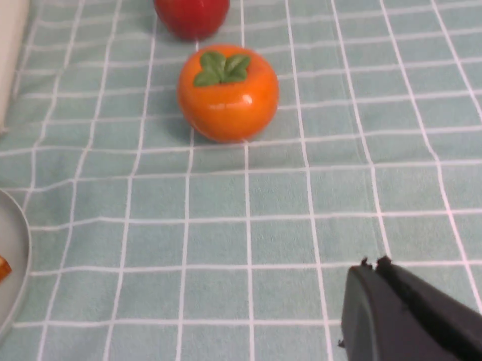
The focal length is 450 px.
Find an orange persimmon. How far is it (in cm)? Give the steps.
Pixel: (228, 95)
Edges: (177, 93), (279, 93)
Size in pixels = 279 − 177 = 102 px
Real size ≈ 8.3 cm
Distance from the camera = focal length × real size / size in pixels = 450 × 8.3 / 102 = 36.6 cm
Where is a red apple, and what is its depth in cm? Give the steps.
Pixel: (191, 17)
Edges: (160, 20), (224, 20)
Size in pixels = 224 − 160 = 64 px
Real size ≈ 6.5 cm
Distance from the camera = focal length × real size / size in pixels = 450 × 6.5 / 64 = 45.7 cm
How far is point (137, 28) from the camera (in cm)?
51.9
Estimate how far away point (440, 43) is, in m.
0.433
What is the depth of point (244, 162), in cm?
38.3
